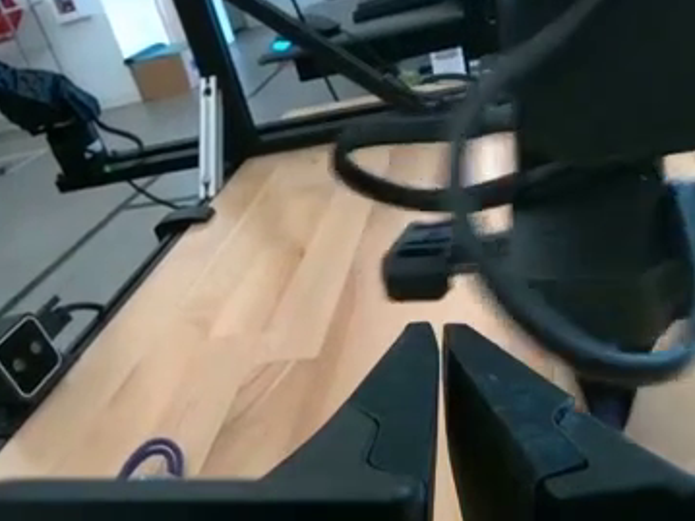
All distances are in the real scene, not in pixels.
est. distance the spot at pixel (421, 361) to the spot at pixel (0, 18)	529.4 cm
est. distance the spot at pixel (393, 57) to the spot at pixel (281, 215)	53.8 cm
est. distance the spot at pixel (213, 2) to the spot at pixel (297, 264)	39.1 cm
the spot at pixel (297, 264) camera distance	51.8 cm
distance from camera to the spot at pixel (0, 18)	446.4 cm
